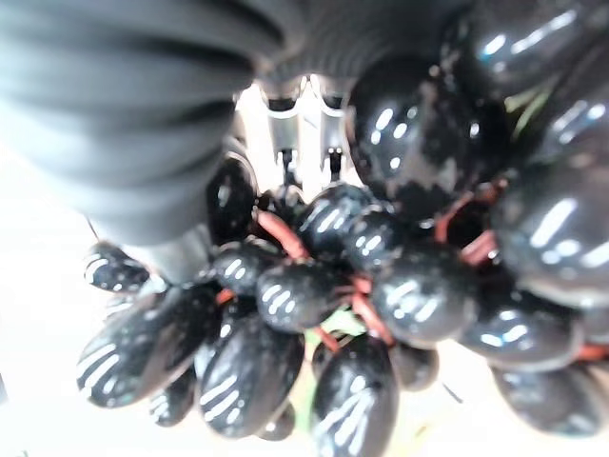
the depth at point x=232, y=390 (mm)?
79 mm

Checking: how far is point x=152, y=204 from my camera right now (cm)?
6.2 cm

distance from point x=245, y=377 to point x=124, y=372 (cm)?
3.7 cm

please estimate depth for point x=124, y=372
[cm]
8.7 cm

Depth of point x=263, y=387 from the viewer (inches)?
3.2 in

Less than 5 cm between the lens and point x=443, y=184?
no

